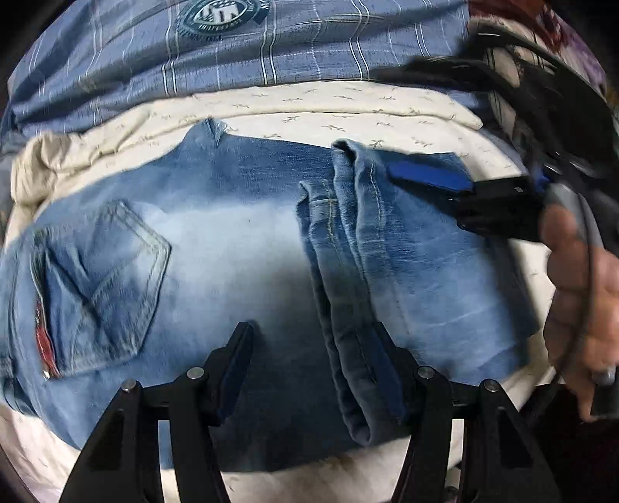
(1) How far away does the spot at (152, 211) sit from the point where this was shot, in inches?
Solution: approx. 4.9 inches
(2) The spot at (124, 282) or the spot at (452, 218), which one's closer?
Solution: the spot at (124, 282)
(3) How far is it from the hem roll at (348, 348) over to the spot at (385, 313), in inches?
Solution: approx. 1.1 inches
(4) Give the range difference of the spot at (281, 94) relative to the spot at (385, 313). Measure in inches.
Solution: approx. 6.1 inches
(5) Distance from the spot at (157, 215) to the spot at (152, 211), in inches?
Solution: approx. 0.2 inches
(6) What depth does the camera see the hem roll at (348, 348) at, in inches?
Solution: approx. 4.2 inches
